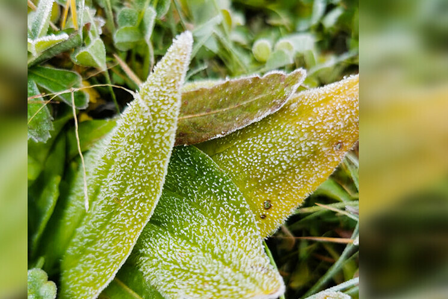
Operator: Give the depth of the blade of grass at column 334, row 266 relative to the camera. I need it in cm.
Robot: Approximately 18.6 centimeters
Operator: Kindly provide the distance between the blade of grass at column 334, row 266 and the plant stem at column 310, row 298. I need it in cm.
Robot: Approximately 1.3 centimeters
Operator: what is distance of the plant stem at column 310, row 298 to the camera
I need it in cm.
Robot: Approximately 18.1 centimeters
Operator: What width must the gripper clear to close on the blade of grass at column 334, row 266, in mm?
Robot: Approximately 3 millimeters
